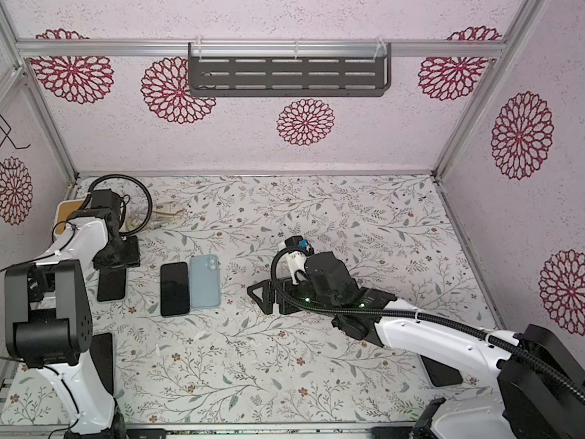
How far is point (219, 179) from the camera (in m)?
1.227
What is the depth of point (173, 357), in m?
0.878
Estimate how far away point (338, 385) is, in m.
0.840
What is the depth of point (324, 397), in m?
0.823
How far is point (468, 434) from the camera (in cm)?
58.5
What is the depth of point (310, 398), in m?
0.824
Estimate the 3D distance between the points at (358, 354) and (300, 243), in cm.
32.5
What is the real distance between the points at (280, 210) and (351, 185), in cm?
24.8
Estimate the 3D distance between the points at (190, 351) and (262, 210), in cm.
45.3
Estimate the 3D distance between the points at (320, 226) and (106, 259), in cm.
58.9
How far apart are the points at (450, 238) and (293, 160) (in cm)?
50.9
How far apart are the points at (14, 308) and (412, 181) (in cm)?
113.1
